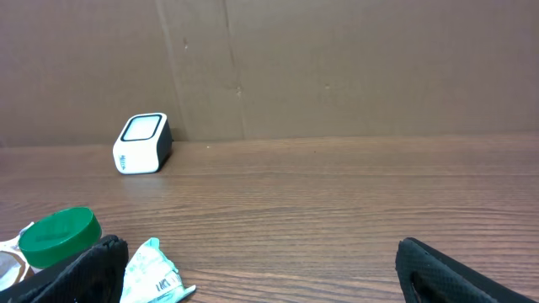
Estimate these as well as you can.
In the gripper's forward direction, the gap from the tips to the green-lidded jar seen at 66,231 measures 142mm.
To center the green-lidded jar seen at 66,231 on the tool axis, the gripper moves 204mm to the left and 118mm down.
